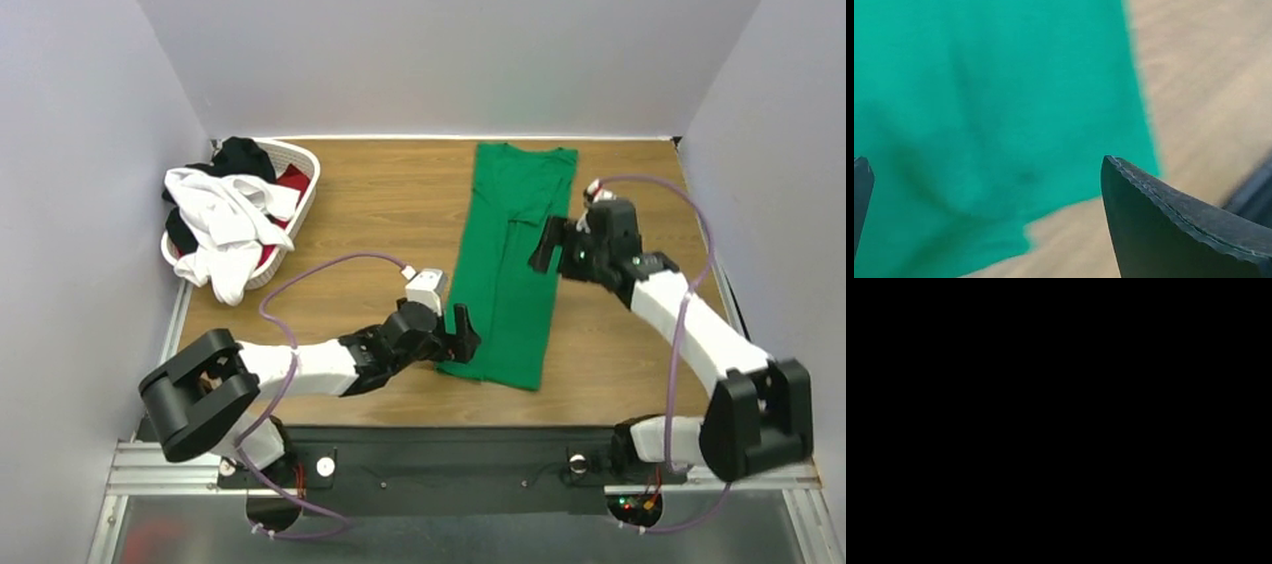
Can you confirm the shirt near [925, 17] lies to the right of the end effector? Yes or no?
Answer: No
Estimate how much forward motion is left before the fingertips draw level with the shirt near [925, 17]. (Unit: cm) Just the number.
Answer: 8.0
